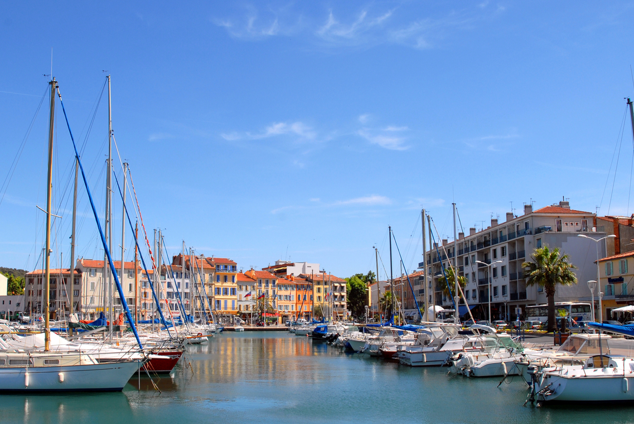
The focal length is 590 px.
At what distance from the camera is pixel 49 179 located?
3039 centimetres

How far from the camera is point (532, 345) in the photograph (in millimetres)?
45209

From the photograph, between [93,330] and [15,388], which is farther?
[93,330]

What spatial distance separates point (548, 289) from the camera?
59.2 meters

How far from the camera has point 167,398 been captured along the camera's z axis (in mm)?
29368

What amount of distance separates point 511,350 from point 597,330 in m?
5.37

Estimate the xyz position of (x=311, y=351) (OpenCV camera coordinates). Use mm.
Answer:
(-579, 15792, 65741)

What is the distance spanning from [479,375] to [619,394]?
38.7 ft

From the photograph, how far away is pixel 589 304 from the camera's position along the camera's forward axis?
67770mm

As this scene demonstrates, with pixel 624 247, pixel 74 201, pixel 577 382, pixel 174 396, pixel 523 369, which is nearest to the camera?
pixel 577 382

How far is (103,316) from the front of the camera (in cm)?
5629

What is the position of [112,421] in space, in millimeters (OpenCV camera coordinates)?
(-8416, 8648, 23577)

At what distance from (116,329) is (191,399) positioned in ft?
80.4

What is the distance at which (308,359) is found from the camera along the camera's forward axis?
55660mm

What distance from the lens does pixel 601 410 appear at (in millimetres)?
25109

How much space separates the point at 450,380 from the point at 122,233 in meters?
26.5

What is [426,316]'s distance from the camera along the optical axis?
188 feet

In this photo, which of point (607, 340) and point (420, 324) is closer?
point (607, 340)

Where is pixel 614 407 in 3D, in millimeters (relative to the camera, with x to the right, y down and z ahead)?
(12762, 8432, 25566)

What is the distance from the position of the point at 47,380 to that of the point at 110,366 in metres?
3.10

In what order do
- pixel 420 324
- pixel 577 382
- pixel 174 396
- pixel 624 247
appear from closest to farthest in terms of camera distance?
pixel 577 382 → pixel 174 396 → pixel 420 324 → pixel 624 247

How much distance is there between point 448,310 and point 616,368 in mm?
44327

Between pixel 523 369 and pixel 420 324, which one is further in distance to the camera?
pixel 420 324
